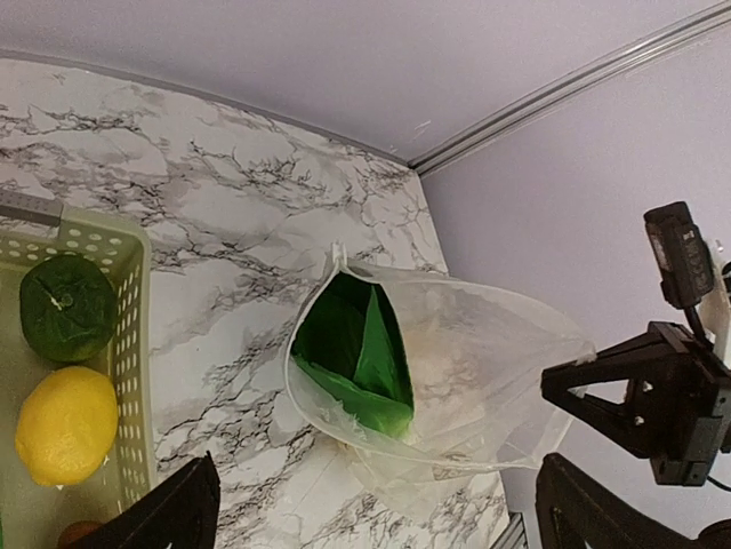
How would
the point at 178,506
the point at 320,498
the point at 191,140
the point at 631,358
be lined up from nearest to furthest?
the point at 178,506 → the point at 631,358 → the point at 320,498 → the point at 191,140

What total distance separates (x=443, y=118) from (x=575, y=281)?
35.8 centimetres

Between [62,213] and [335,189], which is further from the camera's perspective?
[335,189]

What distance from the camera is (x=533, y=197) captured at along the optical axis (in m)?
0.627

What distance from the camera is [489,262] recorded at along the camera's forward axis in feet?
2.235

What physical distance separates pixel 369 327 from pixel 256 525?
0.219 meters

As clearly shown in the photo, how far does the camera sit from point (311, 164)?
0.505 m

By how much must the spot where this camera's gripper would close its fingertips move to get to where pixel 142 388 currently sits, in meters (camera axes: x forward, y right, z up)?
(0.099, -0.135, -0.009)

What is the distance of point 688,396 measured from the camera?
0.495ft

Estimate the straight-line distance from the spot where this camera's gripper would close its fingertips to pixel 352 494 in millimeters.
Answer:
333

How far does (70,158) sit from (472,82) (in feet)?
1.814

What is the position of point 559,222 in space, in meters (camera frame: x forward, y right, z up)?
(0.599, 0.317, 0.101)

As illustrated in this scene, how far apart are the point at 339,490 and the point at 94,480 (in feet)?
0.800

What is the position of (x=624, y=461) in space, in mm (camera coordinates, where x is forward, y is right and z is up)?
(506, 424, -301)

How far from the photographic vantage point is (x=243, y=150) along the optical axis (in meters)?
0.421

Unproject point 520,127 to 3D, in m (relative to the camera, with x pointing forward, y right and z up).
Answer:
(0.640, 0.273, 0.286)

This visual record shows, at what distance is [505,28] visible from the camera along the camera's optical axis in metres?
0.430

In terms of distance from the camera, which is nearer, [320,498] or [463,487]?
[320,498]

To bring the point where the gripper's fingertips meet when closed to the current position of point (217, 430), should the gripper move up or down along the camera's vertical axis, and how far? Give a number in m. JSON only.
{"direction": "down", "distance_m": 0.074}

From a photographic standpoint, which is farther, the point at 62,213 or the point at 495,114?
the point at 495,114

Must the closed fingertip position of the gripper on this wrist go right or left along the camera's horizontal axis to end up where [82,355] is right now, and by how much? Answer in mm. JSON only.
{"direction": "left", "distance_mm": 190}

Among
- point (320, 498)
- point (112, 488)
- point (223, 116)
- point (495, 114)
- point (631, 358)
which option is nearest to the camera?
point (631, 358)

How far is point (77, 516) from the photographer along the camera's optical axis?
18.0 centimetres

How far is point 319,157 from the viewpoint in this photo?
524 millimetres

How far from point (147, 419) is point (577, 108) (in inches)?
28.83

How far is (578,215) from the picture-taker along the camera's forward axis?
0.577 metres

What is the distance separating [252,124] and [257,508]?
1.413 feet
